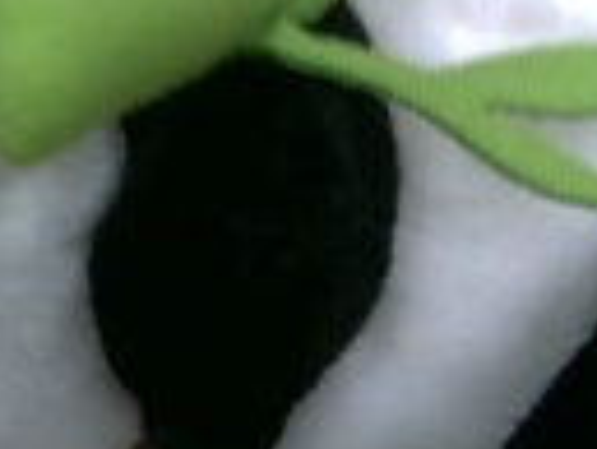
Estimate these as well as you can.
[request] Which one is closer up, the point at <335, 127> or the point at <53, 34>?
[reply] the point at <53, 34>
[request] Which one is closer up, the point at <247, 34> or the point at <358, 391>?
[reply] the point at <247, 34>
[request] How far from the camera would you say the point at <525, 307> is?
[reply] roughly 5.1 inches
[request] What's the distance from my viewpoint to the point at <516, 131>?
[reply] roughly 4.6 inches
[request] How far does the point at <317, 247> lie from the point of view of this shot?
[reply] roughly 4.8 inches
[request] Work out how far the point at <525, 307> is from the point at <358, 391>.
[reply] roughly 1.0 inches
